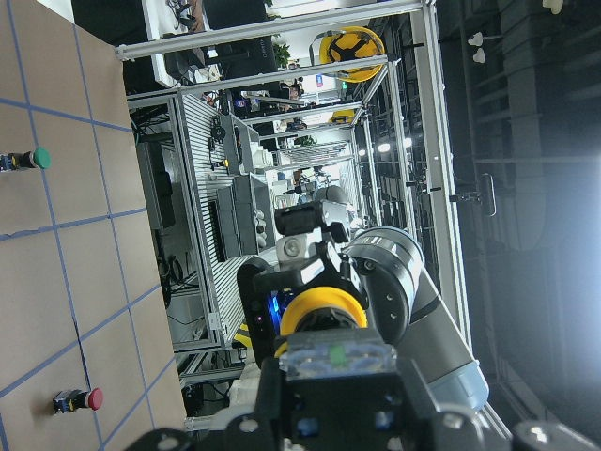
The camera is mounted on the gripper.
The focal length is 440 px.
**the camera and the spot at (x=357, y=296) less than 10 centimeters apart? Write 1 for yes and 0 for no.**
0

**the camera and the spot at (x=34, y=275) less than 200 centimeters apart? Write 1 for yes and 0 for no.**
1

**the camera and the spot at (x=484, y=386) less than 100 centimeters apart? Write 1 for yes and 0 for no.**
1

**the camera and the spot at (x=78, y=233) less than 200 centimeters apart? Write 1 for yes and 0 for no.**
1

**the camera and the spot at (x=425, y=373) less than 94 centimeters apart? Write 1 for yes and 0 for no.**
1

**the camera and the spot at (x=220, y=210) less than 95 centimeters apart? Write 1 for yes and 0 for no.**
0

